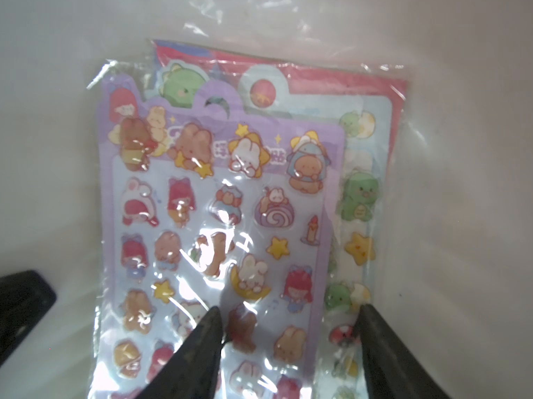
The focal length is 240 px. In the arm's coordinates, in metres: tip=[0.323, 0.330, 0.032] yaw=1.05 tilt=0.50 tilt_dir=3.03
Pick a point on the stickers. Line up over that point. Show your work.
Stickers: at (226, 212)
Going straight down, the gripper lands at: (295, 320)
Gap right in the image ≈ -0.025 m
Gap up in the image ≈ 0.041 m
Image right, in the arm's axes = (cos(yaw), sin(yaw)) = (cos(1.05), sin(1.05)) = (0.498, 0.867)
Image up, in the arm's axes = (-sin(yaw), cos(yaw)) = (-0.867, 0.498)
Move = gap right × image right + gap up × image up = -0.025 × (0.498, 0.867) + 0.041 × (-0.867, 0.498) = (-0.048, -0.001) m
New position = tip + move = (0.323, 0.330) + (-0.048, -0.001) = (0.275, 0.329) m
Distance to move = √((-0.048)² + (-0.001)²) = 0.048 m
Lined up already (within 0.02 m)? 0.048 ≥ 0.02, so no
